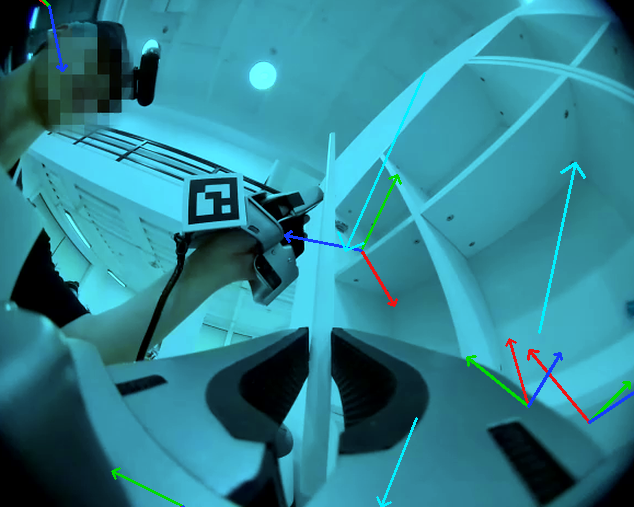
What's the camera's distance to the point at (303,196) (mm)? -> 215 millimetres
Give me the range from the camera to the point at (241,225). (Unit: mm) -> 153 millimetres
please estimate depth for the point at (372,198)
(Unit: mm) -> 589 millimetres
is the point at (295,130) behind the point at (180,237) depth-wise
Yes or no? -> yes
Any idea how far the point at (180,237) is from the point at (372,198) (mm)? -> 600 millimetres
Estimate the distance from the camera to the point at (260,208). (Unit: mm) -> 168 millimetres
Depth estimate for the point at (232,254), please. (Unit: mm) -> 184 millimetres
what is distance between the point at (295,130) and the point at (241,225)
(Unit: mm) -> 4595 millimetres
